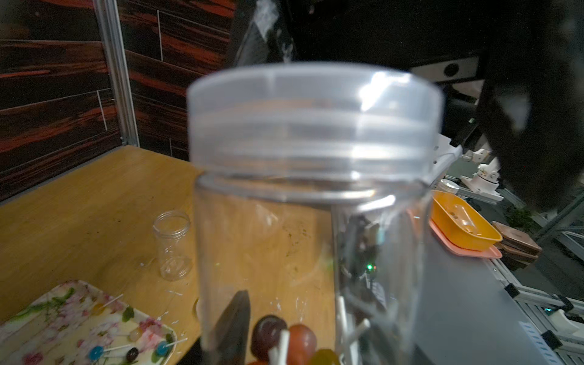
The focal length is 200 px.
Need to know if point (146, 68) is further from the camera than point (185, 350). yes
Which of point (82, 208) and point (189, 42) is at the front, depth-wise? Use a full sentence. Comparing point (82, 208) with point (189, 42), the nearer to the camera is point (82, 208).
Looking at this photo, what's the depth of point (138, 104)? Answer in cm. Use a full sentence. From where the picture was taken, point (138, 104) is about 64.4 centimetres away.
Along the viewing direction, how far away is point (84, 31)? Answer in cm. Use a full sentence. The depth of point (84, 31) is 49.8 centimetres.
